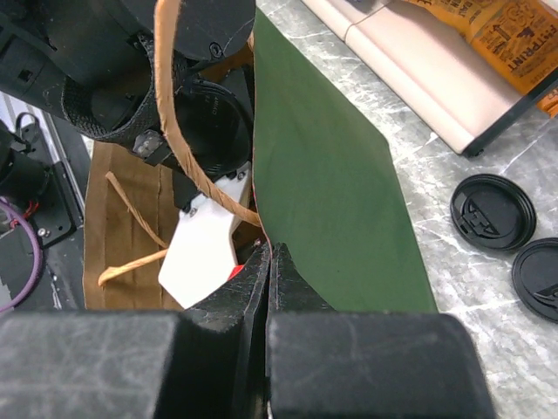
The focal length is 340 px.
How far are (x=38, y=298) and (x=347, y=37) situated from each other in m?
0.539

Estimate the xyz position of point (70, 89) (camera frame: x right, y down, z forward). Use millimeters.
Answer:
(-95, -52, 150)

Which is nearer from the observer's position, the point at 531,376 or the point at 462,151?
the point at 531,376

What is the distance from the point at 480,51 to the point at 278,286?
45.5 centimetres

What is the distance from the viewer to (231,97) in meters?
0.192

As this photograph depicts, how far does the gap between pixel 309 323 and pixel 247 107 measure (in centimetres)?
18.2

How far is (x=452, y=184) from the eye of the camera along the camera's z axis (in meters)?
0.415

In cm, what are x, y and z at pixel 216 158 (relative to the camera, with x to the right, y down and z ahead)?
(-4.0, -2.8, 19.7)

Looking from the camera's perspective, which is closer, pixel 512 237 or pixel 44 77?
pixel 44 77

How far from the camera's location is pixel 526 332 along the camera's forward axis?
35.5cm

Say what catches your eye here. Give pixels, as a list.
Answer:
- twine handle (166, 92)

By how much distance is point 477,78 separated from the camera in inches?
16.73

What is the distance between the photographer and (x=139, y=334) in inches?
1.26

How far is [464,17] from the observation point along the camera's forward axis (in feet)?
1.339

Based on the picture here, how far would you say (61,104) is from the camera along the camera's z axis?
152 millimetres

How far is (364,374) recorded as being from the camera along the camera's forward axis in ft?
0.097

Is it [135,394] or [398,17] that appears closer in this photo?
[135,394]
